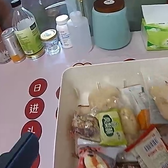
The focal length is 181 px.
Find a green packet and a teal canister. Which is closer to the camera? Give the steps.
Green packet: pixel (110, 127), depth ≈ 31.7 cm
Teal canister: pixel (111, 24), depth ≈ 46.8 cm
Comparison: 31.7 < 46.8
Closer to the camera: green packet
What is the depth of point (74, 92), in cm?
40.6
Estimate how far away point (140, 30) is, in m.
0.637
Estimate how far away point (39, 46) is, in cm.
52.5
